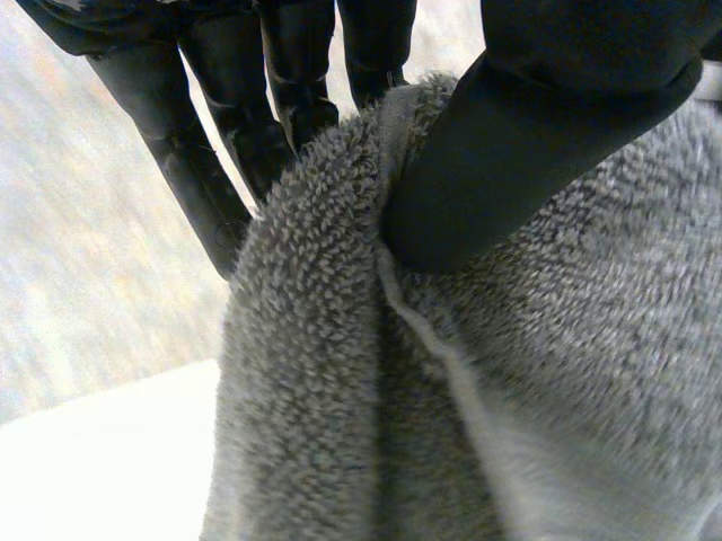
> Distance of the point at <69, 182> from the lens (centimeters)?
59 cm.
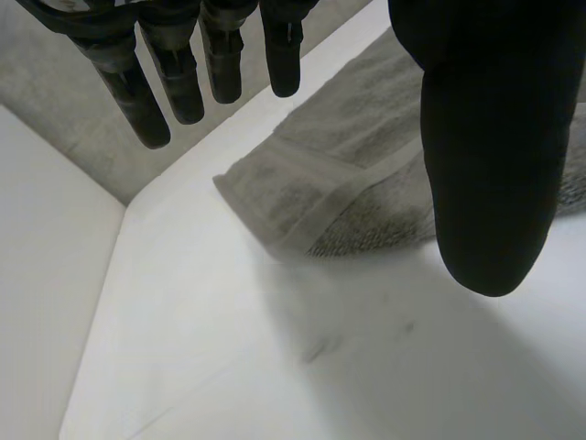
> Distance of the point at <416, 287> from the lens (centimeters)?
19 cm.
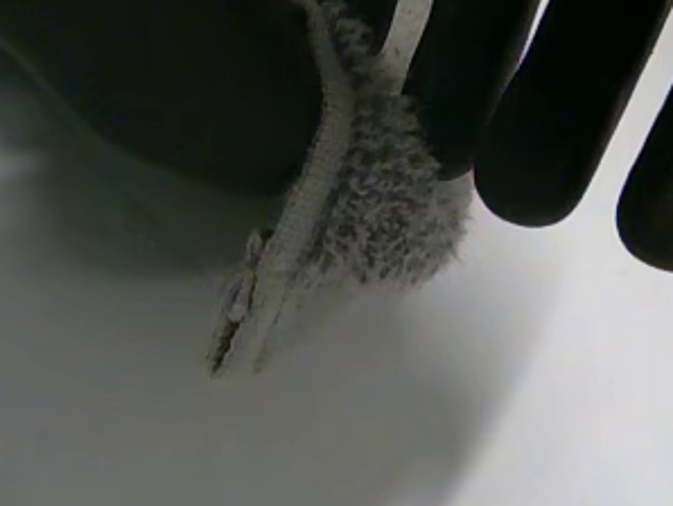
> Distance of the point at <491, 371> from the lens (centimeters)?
20 cm.
